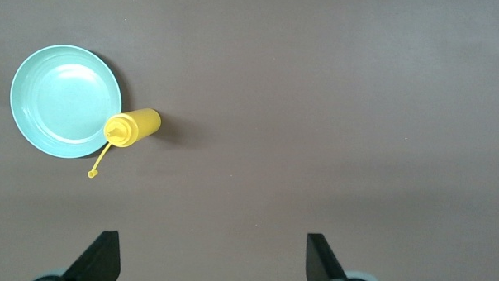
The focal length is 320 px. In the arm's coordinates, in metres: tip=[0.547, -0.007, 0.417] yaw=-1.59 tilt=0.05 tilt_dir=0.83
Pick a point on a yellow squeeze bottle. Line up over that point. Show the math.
Yellow squeeze bottle: at (125, 128)
Where the gripper would land: (237, 137)
Gap right in the image ≈ -0.148 m
Gap up in the image ≈ 0.032 m
Image right, in the arm's axes = (cos(yaw), sin(yaw)) = (cos(-1.59), sin(-1.59)) = (-0.019, -1.000)
Image up, in the arm's axes = (-sin(yaw), cos(yaw)) = (1.000, -0.019)
Move = gap right × image right + gap up × image up = -0.148 × (-0.019, -1.000) + 0.032 × (1.000, -0.019) = (0.035, 0.147) m
Target = tip + move = (0.547, -0.007) + (0.035, 0.147) = (0.582, 0.140) m
Distance to move = √(0.035² + 0.147²) = 0.151 m
Lined up to begin with (within 0.02 m)? 0.151 ≥ 0.02, so no
